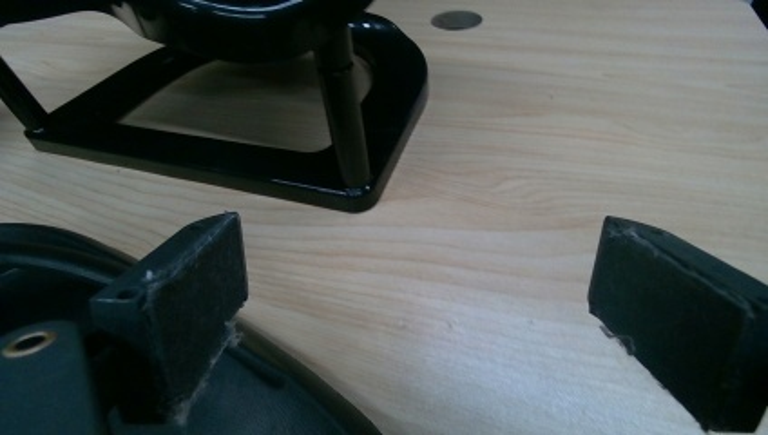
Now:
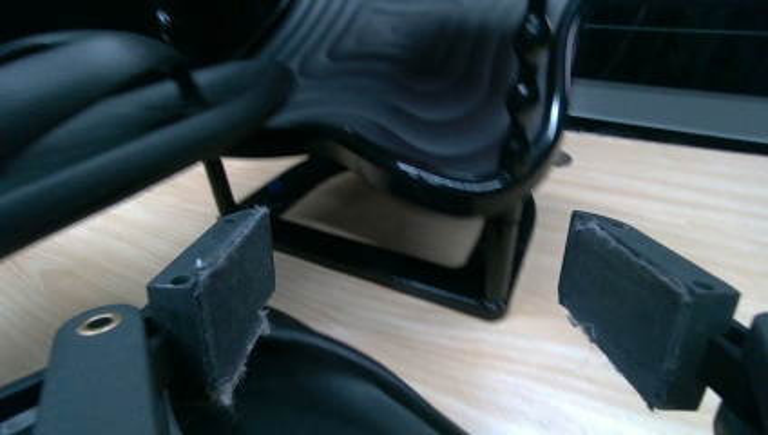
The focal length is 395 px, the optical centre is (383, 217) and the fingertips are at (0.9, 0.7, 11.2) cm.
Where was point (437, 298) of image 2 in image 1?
[290, 193]
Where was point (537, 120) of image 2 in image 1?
out of view
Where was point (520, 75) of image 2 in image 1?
out of view
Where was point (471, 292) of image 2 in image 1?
[330, 180]
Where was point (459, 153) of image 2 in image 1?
out of view
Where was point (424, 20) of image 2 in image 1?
out of view
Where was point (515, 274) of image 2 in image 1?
[388, 153]
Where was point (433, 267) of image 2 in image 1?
[286, 155]
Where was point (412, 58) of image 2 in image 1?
out of view
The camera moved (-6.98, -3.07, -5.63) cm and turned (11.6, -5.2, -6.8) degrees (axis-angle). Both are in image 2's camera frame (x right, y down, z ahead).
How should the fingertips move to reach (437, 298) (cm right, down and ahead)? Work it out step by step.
Match in image 1: (290, 193)
Lens distortion: small
Without the rotation = (290, 193) rotated by (-11.6, 5.2, 6.8) degrees = (325, 264)
Shift in x = 325 − 437 = -112 px
Pixels from centre = 325 − 383 = -58 px
Depth = (focal length × move right − pixels from centre × move ahead) ÷ shift = (395 × (-6.98) − (-58) × (-5.63)) ÷ (-112) = (-2757.1 − 326.54) ÷ (-112) = -3083.64 ÷ (-112) = 27.5 cm
Right of the camera = (x − centre x) × depth ÷ focal length = (437 − 383) × 27.5 ÷ 395 = 3.8 cm
Down from the camera = (y − centre y) × depth ÷ focal length = (298 − 217) × 27.5 ÷ 395 = 5.6 cm
From the fingertips = (right, down, depth) − fingertips = (3.8, 5.6, 27.5) − (0.9, 0.7, 11.2) = (2.9, 4.9, 16.3) cm
Is that point where the fingertips would close? no
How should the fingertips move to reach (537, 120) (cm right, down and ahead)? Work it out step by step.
Match in image 1: out of view, so can't triangulate
Depth ≈ 20.3 cm
Right of the camera = (x − centre x) × depth ÷ focal length = (537 − 383) × 20.3 ÷ 395 = 7.9 cm
Down from the camera = (y − centre y) × depth ÷ focal length = (120 − 217) × 20.3 ÷ 395 = -5.0 cm
From the fingertips = (right, down, depth) − fingertips = (7.9, -5.0, 20.3) − (0.9, 0.7, 11.2) = (7.0, -5.7, 9.1) cm
Is that point where the fingertips would close? no
